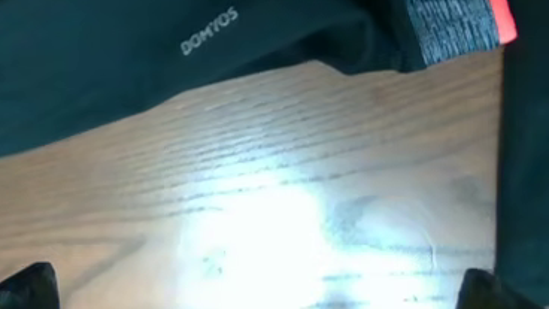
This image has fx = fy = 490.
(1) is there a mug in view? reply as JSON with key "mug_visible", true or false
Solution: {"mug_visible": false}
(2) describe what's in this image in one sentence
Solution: A dark garment with DOMYOS printed on it and a grey and coral patterned band lies on a wood-grain surface with a bright glare, and dark gripper tips show at the bottom corners.
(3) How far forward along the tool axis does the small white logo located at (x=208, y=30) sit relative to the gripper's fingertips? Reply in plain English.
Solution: Around 21.2 cm forward.
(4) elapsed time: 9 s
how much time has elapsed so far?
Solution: 9 s
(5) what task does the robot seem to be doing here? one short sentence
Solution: It seems to be handling a piece of clothing on a table, maybe to fold it, though the exact step isn't clear.
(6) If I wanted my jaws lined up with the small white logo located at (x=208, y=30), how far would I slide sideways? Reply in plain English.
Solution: I'd say 3.1 cm to the left.
